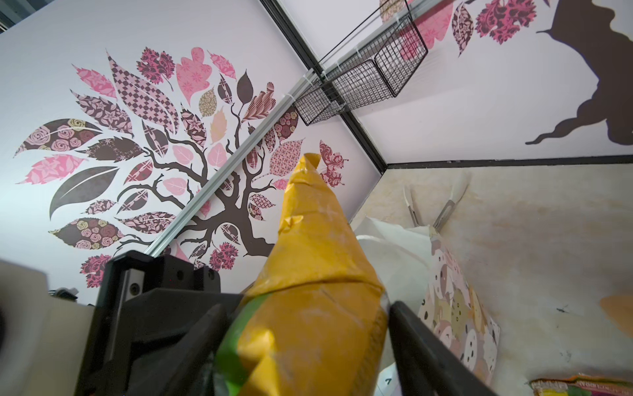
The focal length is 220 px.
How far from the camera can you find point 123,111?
0.561 m

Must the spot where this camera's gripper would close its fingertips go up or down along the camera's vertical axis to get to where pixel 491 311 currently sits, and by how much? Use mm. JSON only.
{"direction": "down", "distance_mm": 153}

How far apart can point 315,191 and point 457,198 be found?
595 millimetres

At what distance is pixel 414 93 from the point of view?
0.634m

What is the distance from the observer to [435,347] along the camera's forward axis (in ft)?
0.218

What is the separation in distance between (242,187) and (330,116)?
1.131 ft

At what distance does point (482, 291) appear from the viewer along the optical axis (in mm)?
417

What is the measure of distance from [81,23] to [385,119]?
85.3 centimetres

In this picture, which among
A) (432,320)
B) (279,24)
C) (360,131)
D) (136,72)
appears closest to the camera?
(432,320)

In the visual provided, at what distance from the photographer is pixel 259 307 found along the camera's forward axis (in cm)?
7.9

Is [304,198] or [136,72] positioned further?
[136,72]

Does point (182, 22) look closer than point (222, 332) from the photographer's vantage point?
No

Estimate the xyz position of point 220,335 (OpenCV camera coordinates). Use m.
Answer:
(-0.034, 0.054, 0.086)

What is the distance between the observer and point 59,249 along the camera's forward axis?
52.3cm

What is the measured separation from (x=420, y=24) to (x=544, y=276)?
0.522 m

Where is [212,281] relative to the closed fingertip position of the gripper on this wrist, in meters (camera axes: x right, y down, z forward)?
(-0.068, 0.014, 0.067)

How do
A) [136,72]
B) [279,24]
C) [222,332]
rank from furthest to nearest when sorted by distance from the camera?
[279,24]
[136,72]
[222,332]

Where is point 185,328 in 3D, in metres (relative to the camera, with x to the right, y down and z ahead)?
(-0.053, 0.058, 0.097)

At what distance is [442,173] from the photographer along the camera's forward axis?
0.678 meters

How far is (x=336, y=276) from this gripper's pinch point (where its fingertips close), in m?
0.024

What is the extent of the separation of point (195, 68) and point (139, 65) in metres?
0.129

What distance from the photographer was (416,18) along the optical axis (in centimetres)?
46.1

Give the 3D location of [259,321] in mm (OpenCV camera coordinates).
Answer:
(-16, 42, 74)

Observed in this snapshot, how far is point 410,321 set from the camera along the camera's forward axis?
7.8cm

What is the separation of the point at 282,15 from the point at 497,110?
2.156 feet

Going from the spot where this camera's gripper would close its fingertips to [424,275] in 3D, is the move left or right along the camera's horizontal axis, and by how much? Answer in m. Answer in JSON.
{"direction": "right", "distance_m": 0.138}
